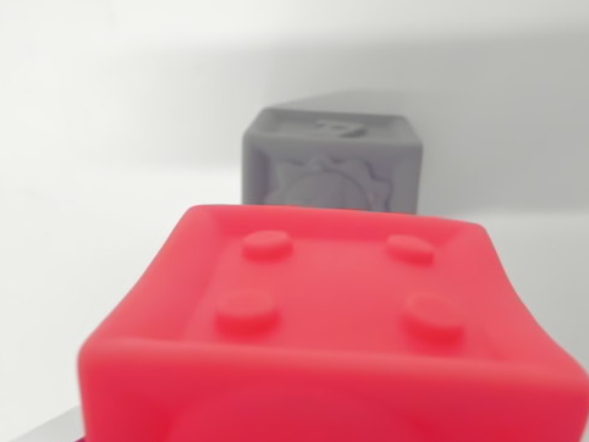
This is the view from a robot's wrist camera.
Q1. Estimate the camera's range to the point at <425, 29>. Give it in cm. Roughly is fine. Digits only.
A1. 22

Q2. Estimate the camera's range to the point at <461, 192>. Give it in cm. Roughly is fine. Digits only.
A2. 24

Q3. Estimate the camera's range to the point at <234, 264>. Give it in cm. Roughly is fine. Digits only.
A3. 9

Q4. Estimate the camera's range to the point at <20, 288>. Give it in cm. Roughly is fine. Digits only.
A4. 27

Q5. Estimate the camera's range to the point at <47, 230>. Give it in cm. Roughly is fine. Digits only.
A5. 26

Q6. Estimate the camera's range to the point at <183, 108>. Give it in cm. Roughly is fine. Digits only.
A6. 24

